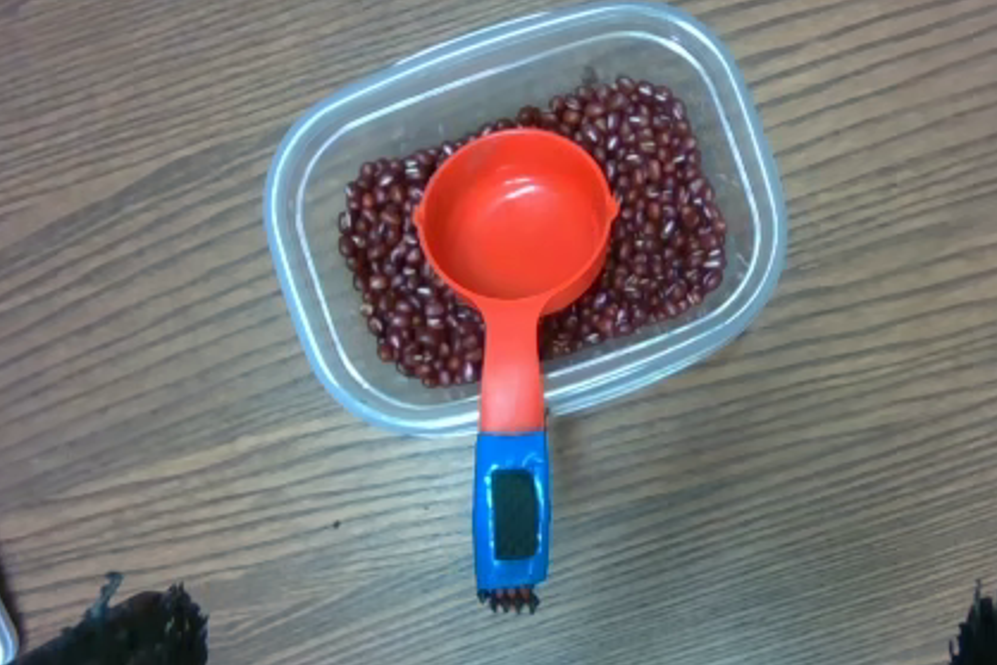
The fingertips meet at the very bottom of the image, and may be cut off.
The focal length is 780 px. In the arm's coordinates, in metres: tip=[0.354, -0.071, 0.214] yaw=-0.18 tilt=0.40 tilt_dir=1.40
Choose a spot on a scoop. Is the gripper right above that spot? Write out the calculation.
Scoop: pixel (521, 208)
Where the gripper would land: (589, 423)
Offset right in the picture ≈ -0.024 m
Offset up in the picture ≈ 0.081 m
Picture right, in the arm's axes = (cos(yaw), sin(yaw)) = (cos(-0.18), sin(-0.18)) = (0.984, -0.179)
Picture up, in the arm's axes = (-sin(yaw), cos(yaw)) = (0.179, 0.984)
Move = offset right * picture right + offset up * picture up = -0.024 * (0.984, -0.179) + 0.081 * (0.179, 0.984) = (-0.009, 0.084) m
Goal = tip + move = (0.354, -0.071) + (-0.009, 0.084) = (0.345, 0.013) m
Length of the move = sqrt((-0.009)^2 + 0.084^2) = 0.084 m
Lined up (within 0.02 m)? 0.084 >= 0.02, so no
